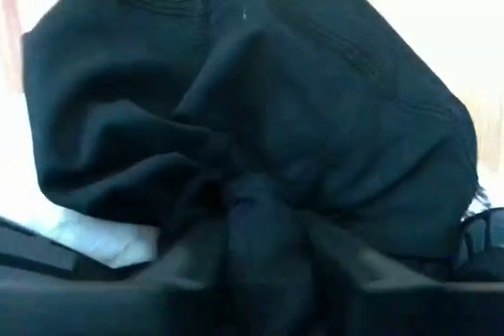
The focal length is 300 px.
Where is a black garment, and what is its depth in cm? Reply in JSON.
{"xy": [256, 116], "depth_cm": 9.8}
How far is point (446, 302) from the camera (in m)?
0.04
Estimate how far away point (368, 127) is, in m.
0.10
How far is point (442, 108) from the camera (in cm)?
10.8
